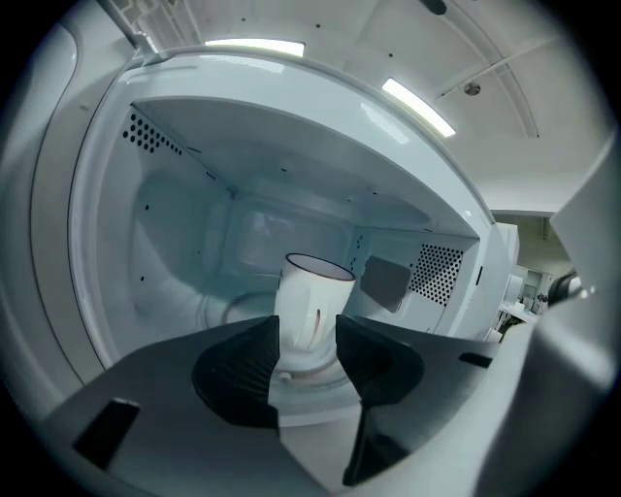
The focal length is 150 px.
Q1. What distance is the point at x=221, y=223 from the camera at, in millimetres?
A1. Somewhere near 250mm.

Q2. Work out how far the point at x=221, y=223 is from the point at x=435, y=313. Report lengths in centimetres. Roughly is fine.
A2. The distance is about 35cm.

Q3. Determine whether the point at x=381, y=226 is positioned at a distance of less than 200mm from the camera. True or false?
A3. false

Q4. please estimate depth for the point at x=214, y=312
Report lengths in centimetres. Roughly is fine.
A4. It's roughly 16cm from the lens.

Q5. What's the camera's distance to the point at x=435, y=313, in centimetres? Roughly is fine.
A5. About 13cm.

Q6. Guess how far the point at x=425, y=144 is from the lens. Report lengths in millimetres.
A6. Roughly 61mm from the viewpoint.

